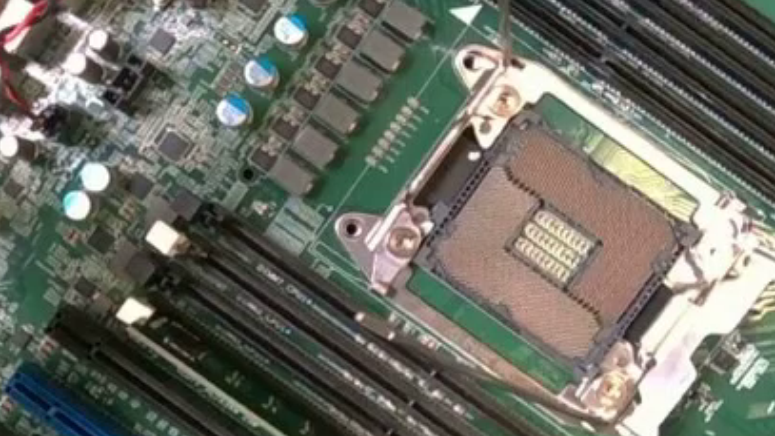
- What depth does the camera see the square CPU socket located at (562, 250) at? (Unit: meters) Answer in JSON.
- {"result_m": 0.206}
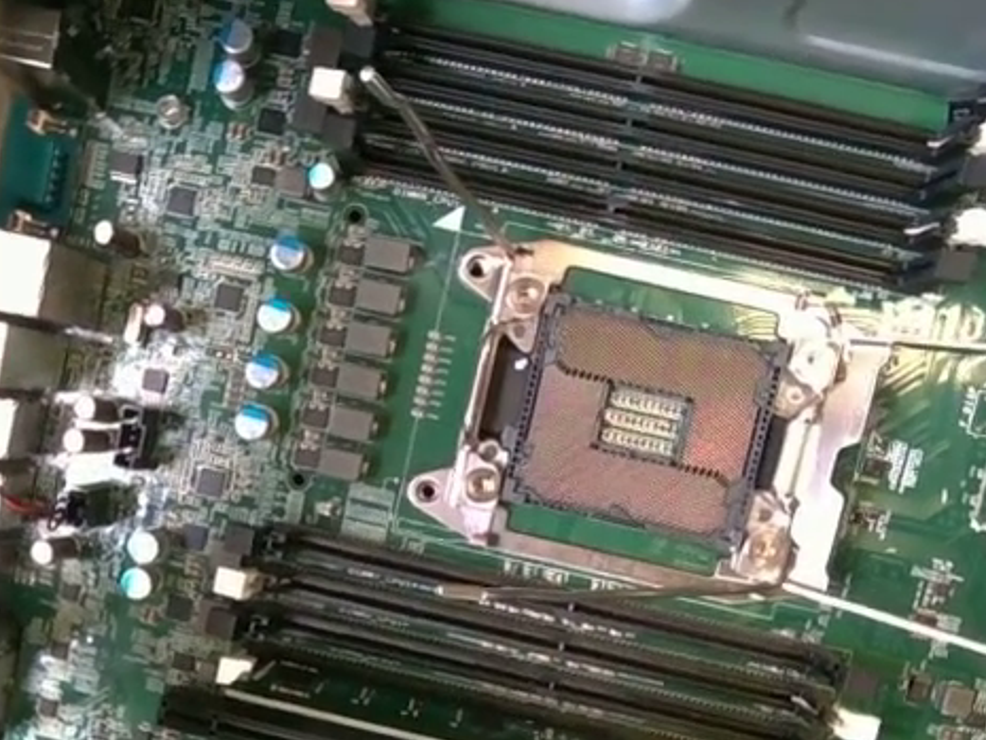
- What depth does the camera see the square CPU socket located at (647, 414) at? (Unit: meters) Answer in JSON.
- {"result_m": 0.204}
